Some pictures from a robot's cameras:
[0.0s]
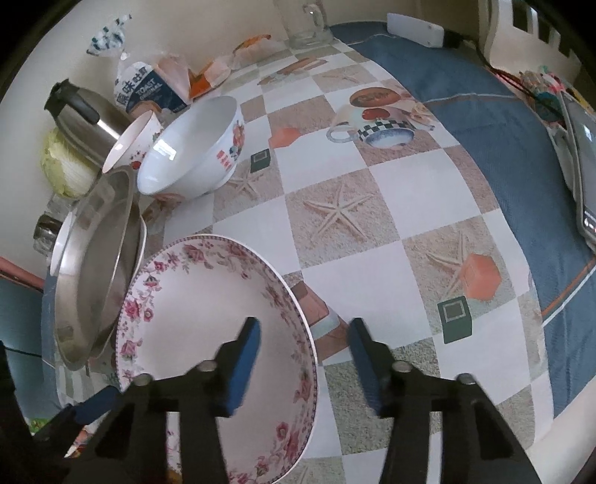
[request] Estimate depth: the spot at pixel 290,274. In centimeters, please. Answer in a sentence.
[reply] The camera sees the spot at pixel 290,274 at a depth of 14.8 centimetres.
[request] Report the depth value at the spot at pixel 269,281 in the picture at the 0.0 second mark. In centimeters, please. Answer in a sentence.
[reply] The range from the camera to the spot at pixel 269,281 in the picture at the 0.0 second mark is 12.5 centimetres.
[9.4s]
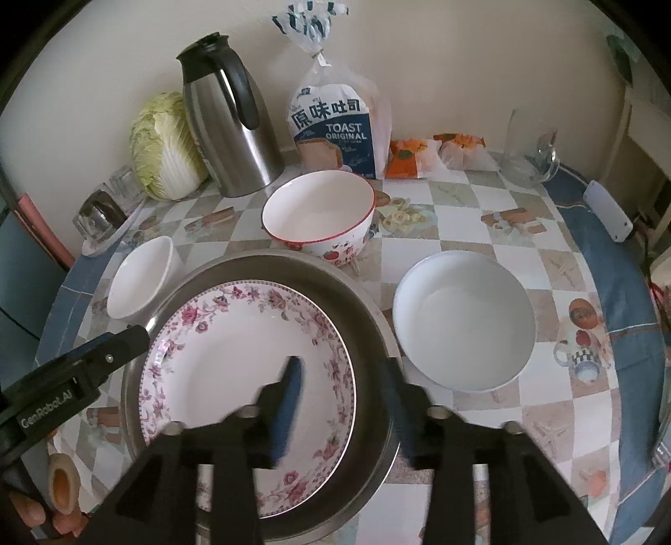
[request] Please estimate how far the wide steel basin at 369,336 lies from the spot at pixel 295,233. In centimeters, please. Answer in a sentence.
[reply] The straight-line distance between the wide steel basin at 369,336 and the spot at pixel 295,233 is 17.1 centimetres.
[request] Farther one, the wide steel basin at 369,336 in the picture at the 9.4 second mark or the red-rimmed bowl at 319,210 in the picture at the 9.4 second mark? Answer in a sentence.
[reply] Comparing the wide steel basin at 369,336 in the picture at the 9.4 second mark with the red-rimmed bowl at 319,210 in the picture at the 9.4 second mark, the object at greater depth is the red-rimmed bowl.
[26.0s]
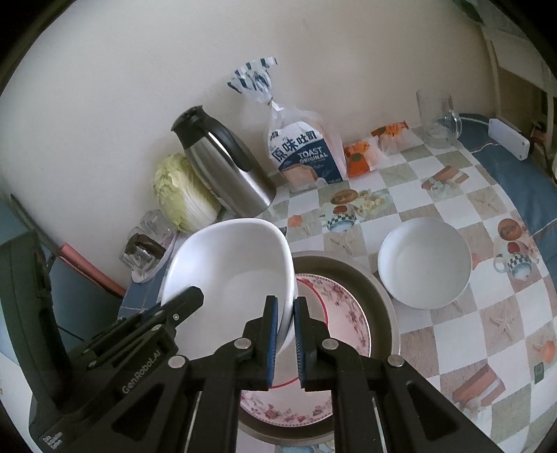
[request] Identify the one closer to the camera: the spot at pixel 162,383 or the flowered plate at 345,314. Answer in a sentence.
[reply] Comparing the spot at pixel 162,383 and the flowered plate at 345,314, the smaller distance from the camera belongs to the spot at pixel 162,383.
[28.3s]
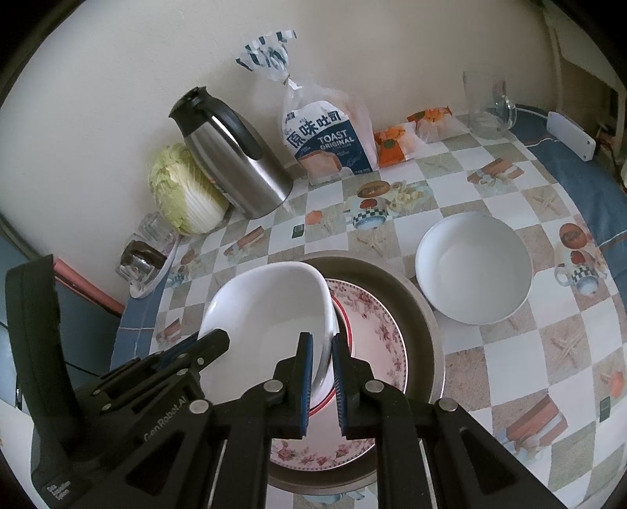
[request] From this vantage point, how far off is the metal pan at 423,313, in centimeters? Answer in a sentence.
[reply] The range from the camera to the metal pan at 423,313 is 17.4 centimetres.
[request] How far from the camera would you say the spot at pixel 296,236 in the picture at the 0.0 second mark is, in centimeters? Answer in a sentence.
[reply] Along the camera's viewing axis, the spot at pixel 296,236 in the picture at the 0.0 second mark is 15.4 centimetres out.
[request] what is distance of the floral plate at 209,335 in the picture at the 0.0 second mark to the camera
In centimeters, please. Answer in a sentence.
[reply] The floral plate at 209,335 in the picture at the 0.0 second mark lies at roughly 14.5 centimetres from the camera.
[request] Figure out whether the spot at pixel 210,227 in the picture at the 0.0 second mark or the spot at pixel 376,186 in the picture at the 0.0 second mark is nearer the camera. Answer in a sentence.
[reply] Looking at the spot at pixel 376,186 in the picture at the 0.0 second mark and the spot at pixel 210,227 in the picture at the 0.0 second mark, the camera sits closer to the spot at pixel 376,186 in the picture at the 0.0 second mark.
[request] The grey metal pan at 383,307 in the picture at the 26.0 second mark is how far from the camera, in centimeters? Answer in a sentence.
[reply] Along the camera's viewing axis, the grey metal pan at 383,307 in the picture at the 26.0 second mark is 18.9 centimetres out.
